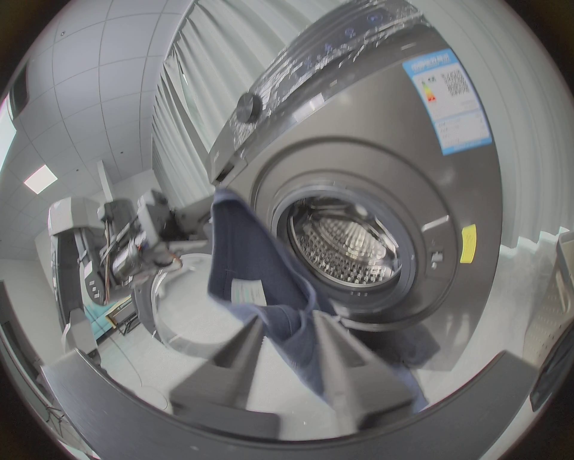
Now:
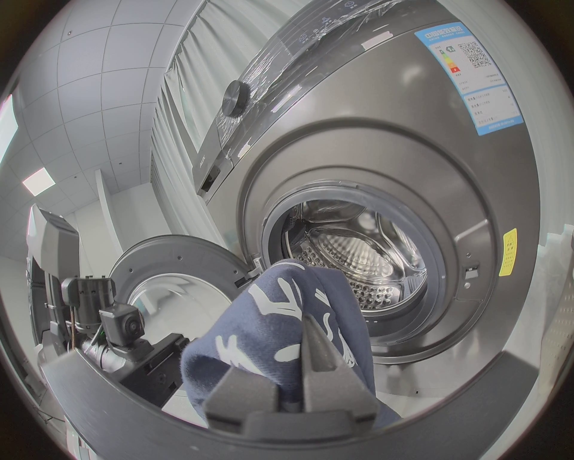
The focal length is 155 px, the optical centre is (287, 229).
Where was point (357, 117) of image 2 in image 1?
[347, 135]
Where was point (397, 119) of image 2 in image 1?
[378, 139]
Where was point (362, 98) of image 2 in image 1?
[352, 121]
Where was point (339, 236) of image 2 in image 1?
[338, 220]
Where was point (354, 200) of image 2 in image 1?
[344, 198]
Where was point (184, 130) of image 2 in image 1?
[187, 117]
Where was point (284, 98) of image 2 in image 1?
[291, 115]
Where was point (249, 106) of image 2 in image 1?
[261, 117]
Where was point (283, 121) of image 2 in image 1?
[290, 133]
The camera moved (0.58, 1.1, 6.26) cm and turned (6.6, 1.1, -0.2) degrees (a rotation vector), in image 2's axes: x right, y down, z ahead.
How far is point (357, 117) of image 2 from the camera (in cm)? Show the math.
Match in image 1: (347, 135)
Lens distortion: too large to triangulate
Depth by eye ~ 12.3 cm
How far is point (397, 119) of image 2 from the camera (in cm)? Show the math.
Match in image 1: (378, 139)
Lens distortion: too large to triangulate
Depth by eye ~ 10.3 cm
